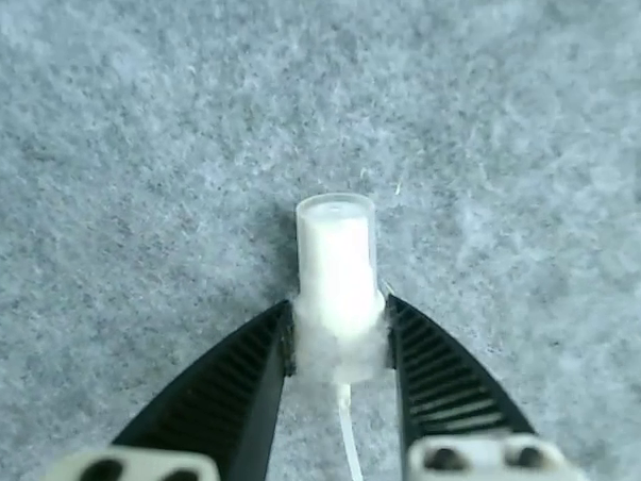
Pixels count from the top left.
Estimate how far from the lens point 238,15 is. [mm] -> 116 mm
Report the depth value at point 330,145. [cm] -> 13 cm
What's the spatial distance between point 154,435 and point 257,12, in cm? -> 10 cm
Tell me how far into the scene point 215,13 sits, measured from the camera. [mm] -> 116 mm
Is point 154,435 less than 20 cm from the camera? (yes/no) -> yes
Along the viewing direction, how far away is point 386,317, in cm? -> 13 cm
